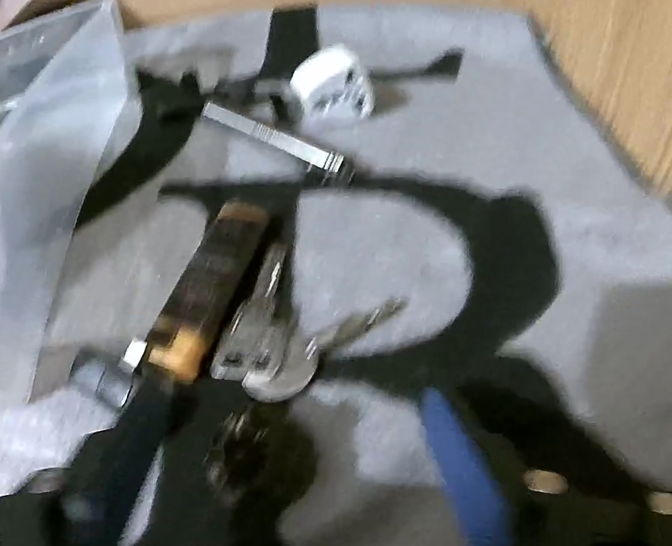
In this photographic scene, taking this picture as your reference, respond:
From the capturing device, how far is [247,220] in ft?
0.605

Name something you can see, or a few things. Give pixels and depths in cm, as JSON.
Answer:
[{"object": "white cube", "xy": [331, 92], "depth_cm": 22.8}, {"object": "grey-and-black patterned mat", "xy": [560, 249], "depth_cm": 17.7}, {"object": "metal rod", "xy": [276, 140], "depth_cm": 22.2}]

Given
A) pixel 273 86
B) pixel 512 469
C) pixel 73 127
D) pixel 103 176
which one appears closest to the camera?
pixel 512 469

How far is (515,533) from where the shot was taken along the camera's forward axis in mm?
63

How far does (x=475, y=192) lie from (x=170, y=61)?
0.257 m

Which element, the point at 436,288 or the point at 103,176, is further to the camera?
the point at 103,176

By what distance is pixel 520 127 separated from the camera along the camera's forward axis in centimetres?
23.9

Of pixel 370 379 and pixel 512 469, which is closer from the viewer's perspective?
pixel 512 469

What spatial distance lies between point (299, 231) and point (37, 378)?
4.97 inches

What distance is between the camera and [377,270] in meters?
0.176

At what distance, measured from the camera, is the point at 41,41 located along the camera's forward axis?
0.778 ft

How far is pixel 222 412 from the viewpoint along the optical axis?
0.139m

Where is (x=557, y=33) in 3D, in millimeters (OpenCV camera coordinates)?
(167, -174, 268)

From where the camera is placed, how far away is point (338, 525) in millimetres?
115

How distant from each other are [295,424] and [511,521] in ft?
0.276

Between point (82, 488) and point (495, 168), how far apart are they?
0.217 metres

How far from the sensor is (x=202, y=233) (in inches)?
7.60

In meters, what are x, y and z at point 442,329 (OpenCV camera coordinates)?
(0.038, 0.020, 0.157)
